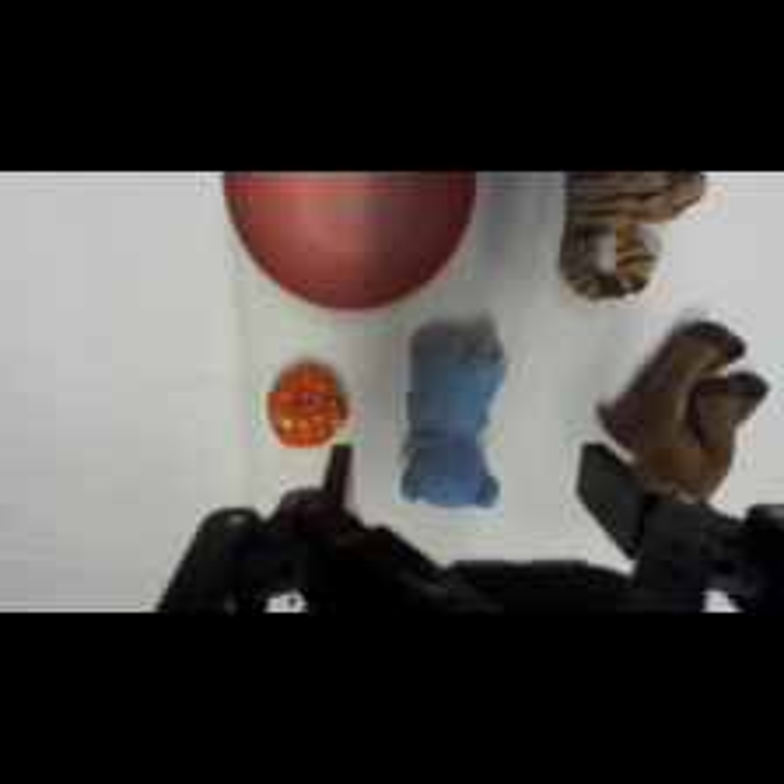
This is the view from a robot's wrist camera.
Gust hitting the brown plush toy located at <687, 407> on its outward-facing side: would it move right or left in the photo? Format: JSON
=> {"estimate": "left"}
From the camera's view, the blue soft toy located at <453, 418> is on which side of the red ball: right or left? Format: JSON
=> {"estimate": "right"}
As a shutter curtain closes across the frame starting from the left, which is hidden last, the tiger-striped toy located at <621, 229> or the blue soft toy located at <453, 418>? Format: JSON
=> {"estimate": "the tiger-striped toy"}
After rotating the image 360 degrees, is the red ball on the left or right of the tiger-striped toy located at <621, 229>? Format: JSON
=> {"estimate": "left"}
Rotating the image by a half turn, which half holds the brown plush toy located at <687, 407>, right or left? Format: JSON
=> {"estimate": "left"}
